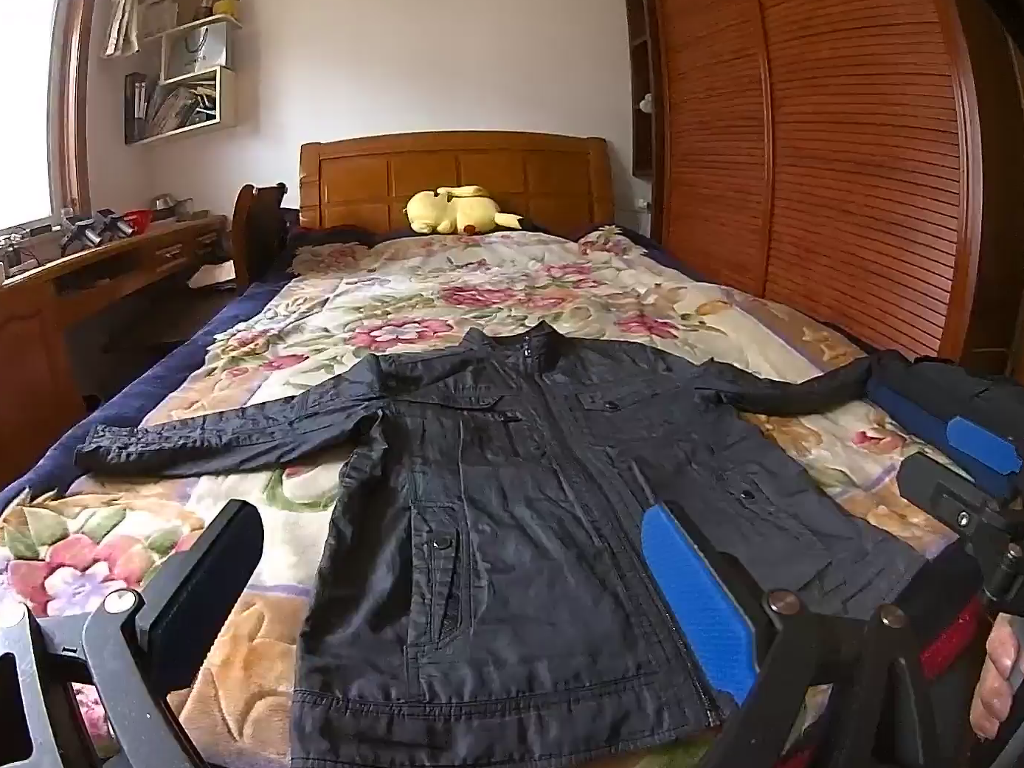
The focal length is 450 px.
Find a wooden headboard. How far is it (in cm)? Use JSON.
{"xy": [546, 178], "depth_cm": 189.0}
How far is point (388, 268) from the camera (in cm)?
152.4
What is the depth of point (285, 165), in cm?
185.5
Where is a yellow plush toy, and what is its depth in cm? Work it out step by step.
Pixel: (456, 208)
Endpoints: (406, 213), (498, 208)
Span in pixels = sqrt((498 - 406)^2 + (213 - 208)^2) = 92 px
Real span: about 37.4 cm
Depth = focal length * real span / span in pixels = 450 * 37.4 / 92 = 182.9 cm
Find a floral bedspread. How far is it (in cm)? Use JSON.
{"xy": [116, 551], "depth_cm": 32.4}
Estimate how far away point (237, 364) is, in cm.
77.8
